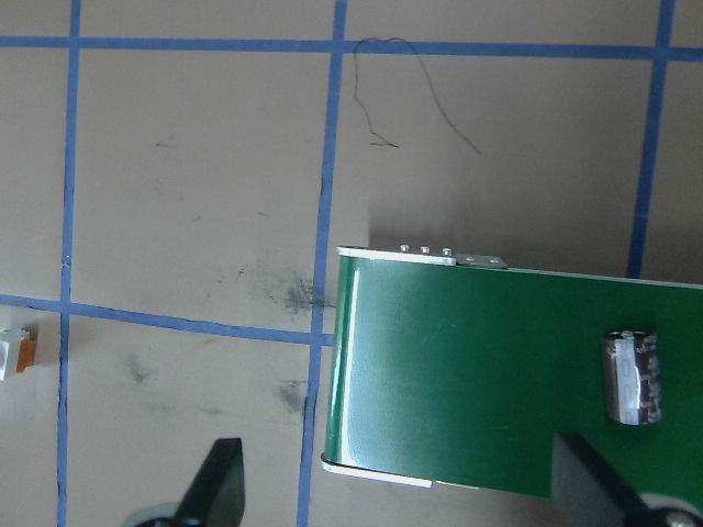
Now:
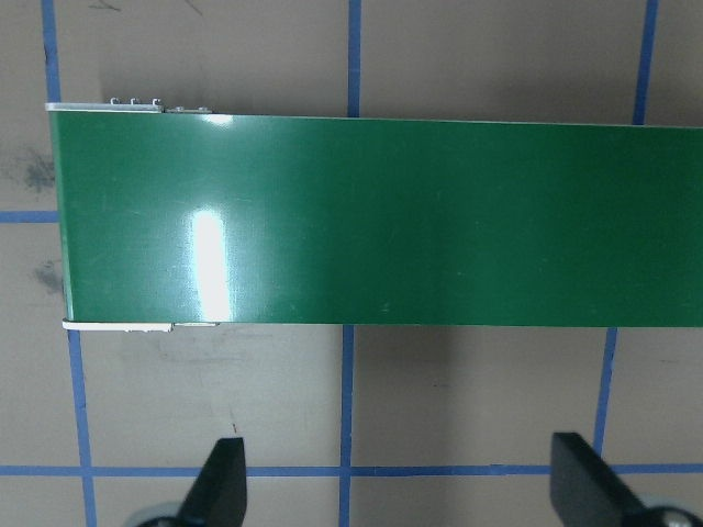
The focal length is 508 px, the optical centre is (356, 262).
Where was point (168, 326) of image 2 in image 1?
[430, 483]
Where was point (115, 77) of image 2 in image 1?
[385, 210]
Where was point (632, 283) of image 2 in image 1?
out of view
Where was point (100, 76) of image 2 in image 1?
[370, 208]
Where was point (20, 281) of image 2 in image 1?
[264, 397]
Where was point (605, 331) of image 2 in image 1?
out of view
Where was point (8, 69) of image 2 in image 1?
[284, 197]
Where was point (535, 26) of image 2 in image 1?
out of view
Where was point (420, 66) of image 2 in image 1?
out of view
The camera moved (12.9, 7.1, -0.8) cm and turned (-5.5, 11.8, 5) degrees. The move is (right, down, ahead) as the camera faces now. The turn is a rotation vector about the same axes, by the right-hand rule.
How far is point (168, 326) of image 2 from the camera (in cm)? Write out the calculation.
Match in image 1: (430, 483)
Lens distortion: small
With the camera's turn undone = (430, 483) rotated by (5.5, -11.8, -5) degrees = (340, 422)
Disparity in x = 340 − 168 = 172 px
Pixels from centre = 340 − 356 = -16 px
Depth = (focal length × move right − pixels from centre × move ahead) / disparity = (508 × 12.9 − (-16) × (-0.8)) / 172 = (6553.2 − 12.8) / 172 = 6540.4 / 172 = 38.0 cm
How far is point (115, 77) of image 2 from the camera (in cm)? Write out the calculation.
Match in image 1: (385, 210)
Lens distortion: small
With the camera's turn undone = (385, 210) rotated by (5.5, -11.8, -5) degrees = (273, 161)
Disparity in x = 273 − 115 = 158 px
Pixels from centre = 273 − 356 = -83 px
Depth = (focal length × move right − pixels from centre × move ahead) / disparity = (508 × 12.9 − (-83) × (-0.8)) / 158 = (6553.2 − 66.4) / 158 = 6486.8 / 158 = 41.1 cm
